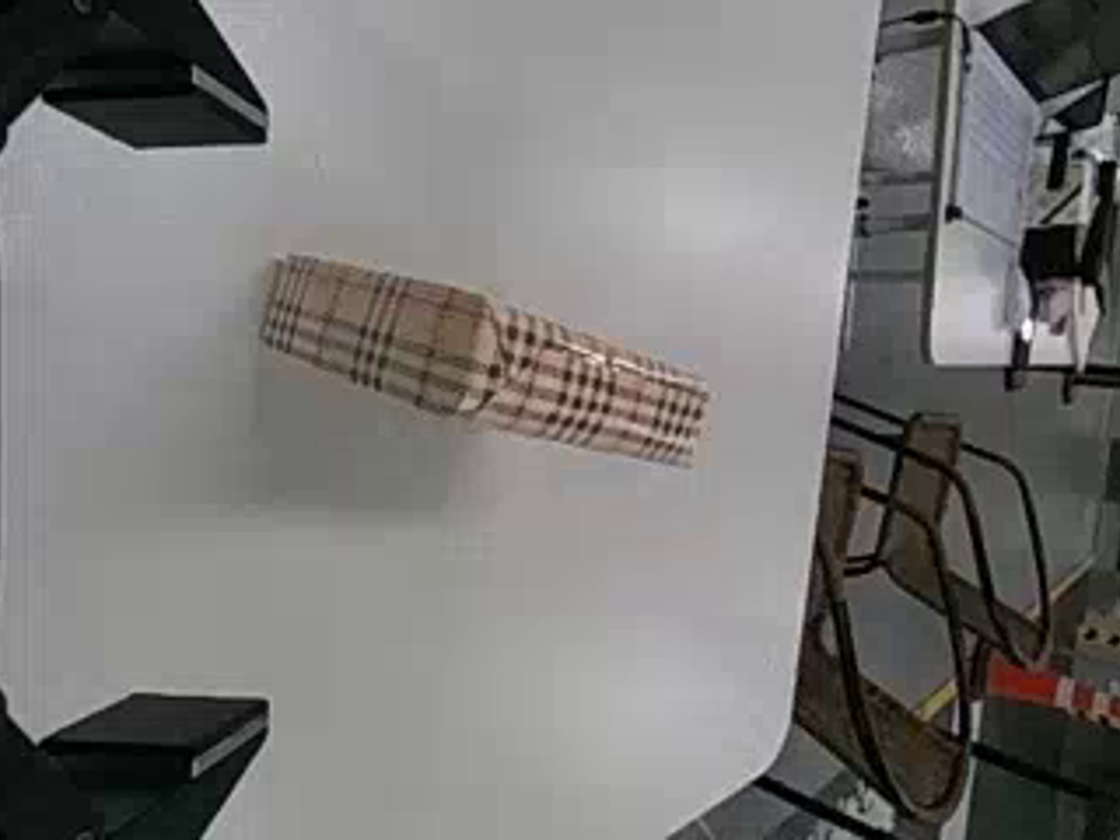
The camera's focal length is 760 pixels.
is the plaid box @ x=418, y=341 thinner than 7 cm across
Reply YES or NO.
YES.
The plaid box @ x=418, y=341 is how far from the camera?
18.8 cm.
